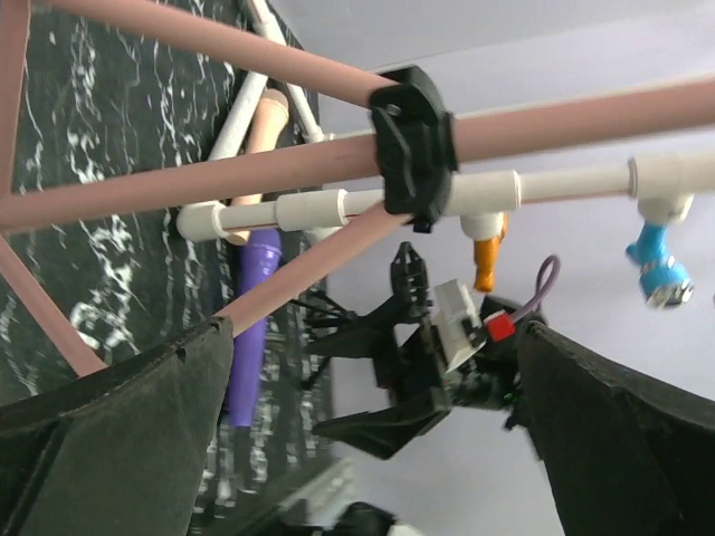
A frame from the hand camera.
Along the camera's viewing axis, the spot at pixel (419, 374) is 45 centimetres out.
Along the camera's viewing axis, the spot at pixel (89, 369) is 22 centimetres out.
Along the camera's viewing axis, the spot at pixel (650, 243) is 42 centimetres out.
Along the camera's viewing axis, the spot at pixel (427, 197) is 19 centimetres out.
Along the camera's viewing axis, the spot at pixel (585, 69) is 83 centimetres out.
